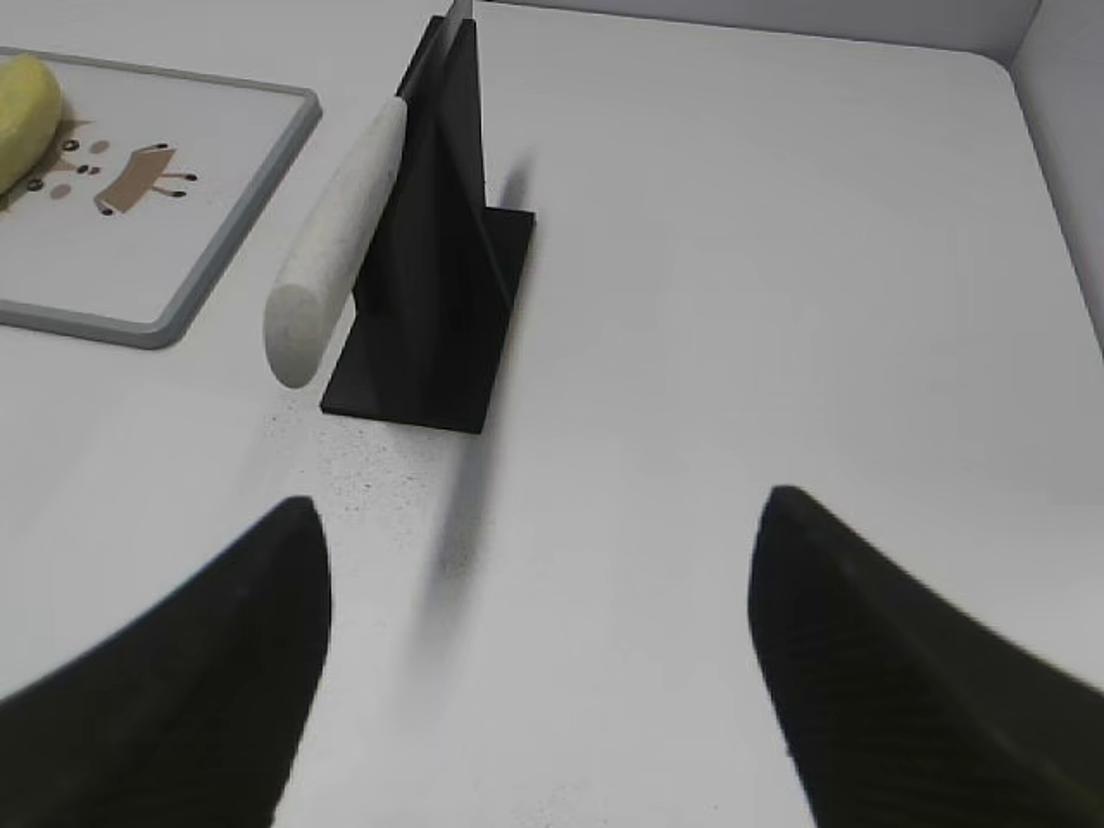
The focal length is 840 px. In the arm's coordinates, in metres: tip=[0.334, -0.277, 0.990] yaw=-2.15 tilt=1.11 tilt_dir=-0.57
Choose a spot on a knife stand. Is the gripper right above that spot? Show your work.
Knife stand: at (430, 259)
Where the gripper would land: below the picture
Gap right in the picture ≈ -0.050 m
Gap up in the picture ≈ 0.222 m
Picture right, in the arm's axes = (cos(yaw), sin(yaw)) = (cos(-2.15), sin(-2.15)) = (-0.547, -0.837)
Picture up, in the arm's axes = (-sin(yaw), cos(yaw)) = (0.837, -0.547)
Move = gap right × picture right + gap up × picture up = -0.050 × (-0.547, -0.837) + 0.222 × (0.837, -0.547) = (0.213, -0.080) m
Goal = tip + move = (0.334, -0.277) + (0.213, -0.080) = (0.547, -0.357) m
Distance to move = √(0.213² + (-0.080)²) = 0.228 m
Lined up (within 0.02 m)? 0.228 ≥ 0.02, so no
